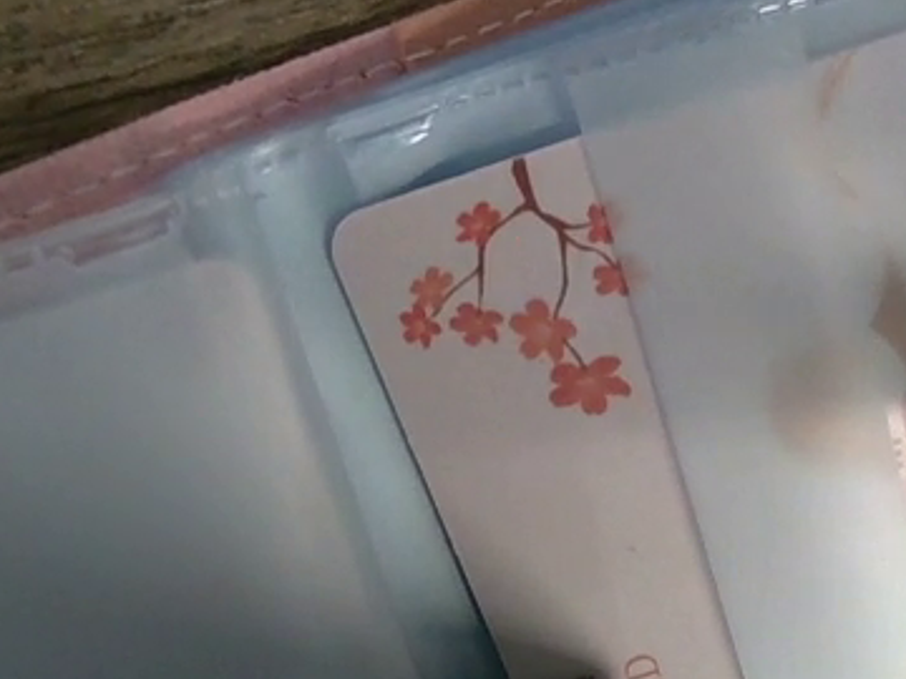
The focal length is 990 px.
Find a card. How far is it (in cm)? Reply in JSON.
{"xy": [486, 277], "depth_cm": 7.4}
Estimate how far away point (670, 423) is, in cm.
8.2
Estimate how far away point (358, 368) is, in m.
0.072
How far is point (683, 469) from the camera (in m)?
0.084
